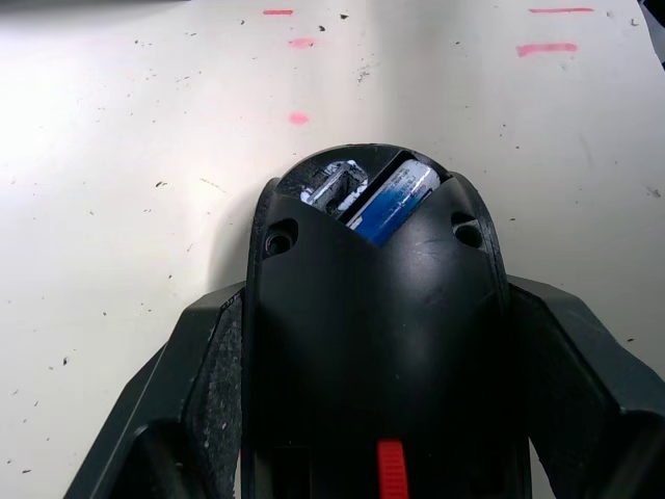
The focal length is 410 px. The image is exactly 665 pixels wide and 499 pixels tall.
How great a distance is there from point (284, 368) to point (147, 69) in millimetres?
132

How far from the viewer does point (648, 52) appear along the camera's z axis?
6.12 inches

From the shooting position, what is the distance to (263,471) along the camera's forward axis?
0.240ft

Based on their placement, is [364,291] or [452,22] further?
[452,22]

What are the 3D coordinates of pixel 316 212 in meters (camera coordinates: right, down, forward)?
(-0.004, -0.008, 0.093)

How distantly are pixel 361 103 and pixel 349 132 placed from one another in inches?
0.55

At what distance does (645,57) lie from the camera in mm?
154

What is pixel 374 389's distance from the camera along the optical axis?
0.252ft

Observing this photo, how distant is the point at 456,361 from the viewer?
79 millimetres

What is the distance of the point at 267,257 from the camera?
0.292 ft

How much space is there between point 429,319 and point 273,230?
39mm

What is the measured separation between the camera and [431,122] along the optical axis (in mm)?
141

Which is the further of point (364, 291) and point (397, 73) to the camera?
point (397, 73)

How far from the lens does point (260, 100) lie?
14.7 centimetres

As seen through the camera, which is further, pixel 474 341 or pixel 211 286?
pixel 211 286

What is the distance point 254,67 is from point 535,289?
126 mm

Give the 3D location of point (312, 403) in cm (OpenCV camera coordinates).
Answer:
(-0.4, 2.9, 7.7)

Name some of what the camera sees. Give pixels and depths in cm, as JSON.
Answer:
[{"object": "battery", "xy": [400, 195], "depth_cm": 9.5}]
